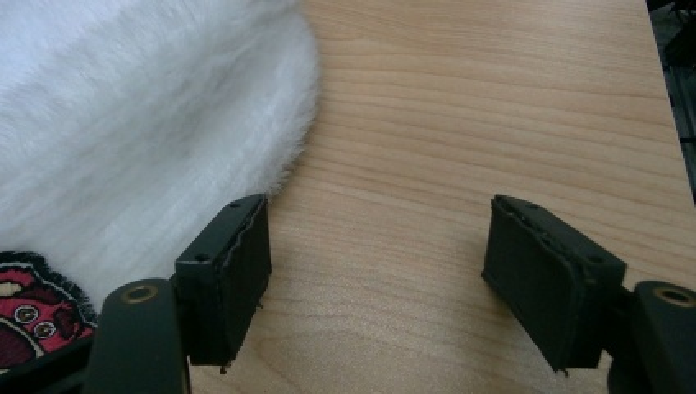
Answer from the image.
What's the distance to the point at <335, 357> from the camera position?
3.7in
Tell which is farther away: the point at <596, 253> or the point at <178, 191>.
the point at <178, 191>
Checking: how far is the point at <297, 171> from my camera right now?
4.8in
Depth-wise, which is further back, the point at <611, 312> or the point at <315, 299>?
the point at <315, 299>
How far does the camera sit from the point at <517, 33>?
6.3in
